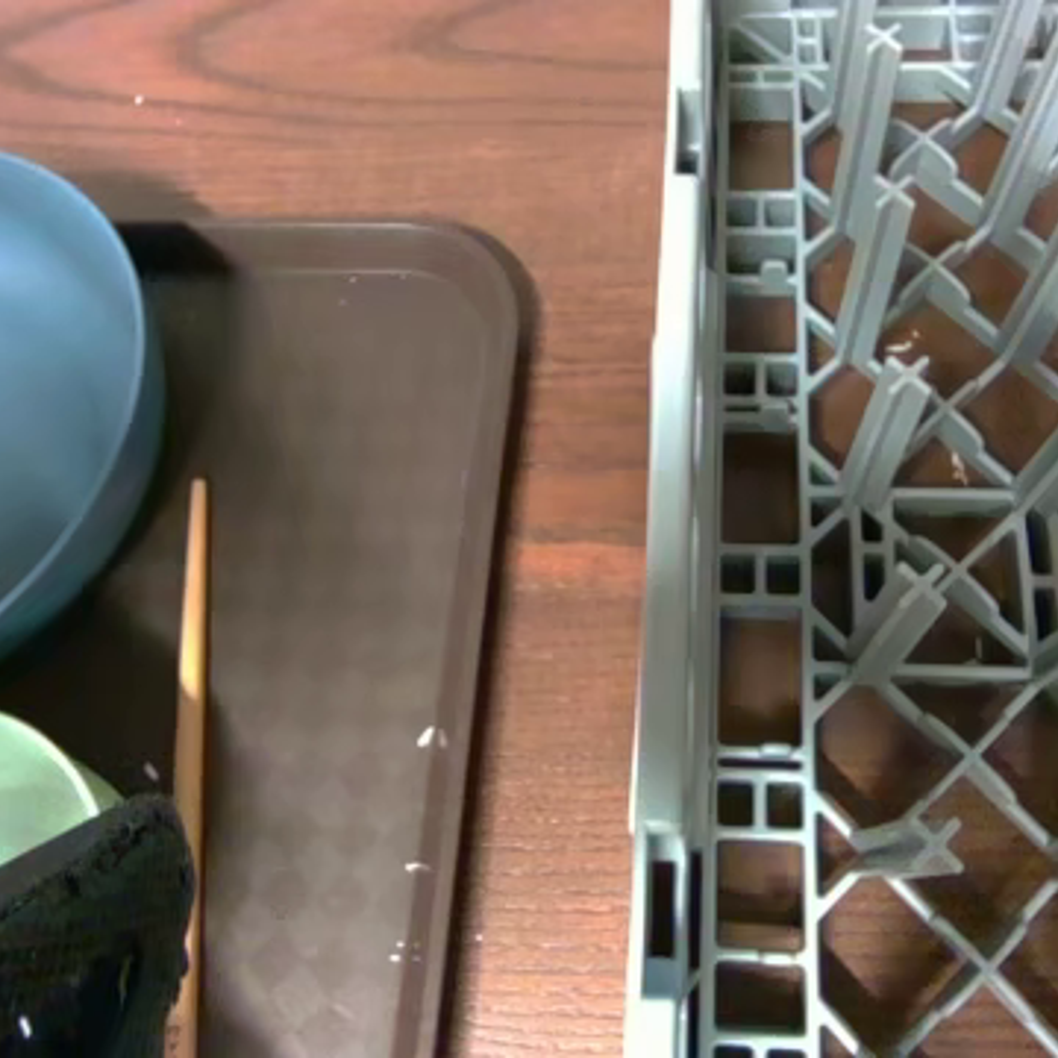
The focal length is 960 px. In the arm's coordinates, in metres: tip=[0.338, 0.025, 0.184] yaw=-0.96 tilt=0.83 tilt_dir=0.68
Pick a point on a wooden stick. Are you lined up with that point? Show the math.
Wooden stick: at (192, 656)
Spot straight below the gripper: (676, 901)
Error right in the image ≈ -0.159 m
Error up in the image ≈ 0.073 m
Image right, in the arm's axes = (cos(yaw), sin(yaw)) = (cos(-0.96), sin(-0.96)) = (0.574, -0.819)
Image up, in the arm's axes = (-sin(yaw), cos(yaw)) = (0.819, 0.574)
Move = error right · image right + error up · image up = -0.159 · (0.574, -0.819) + 0.073 · (0.819, 0.574) = (-0.031, 0.172) m
Target = tip + move = (0.338, 0.025) + (-0.031, 0.172) = (0.307, 0.197) m
Length of the move = √((-0.031)² + 0.172²) = 0.175 m
Lined up (within 0.02 m)? 0.175 ≥ 0.02, so no
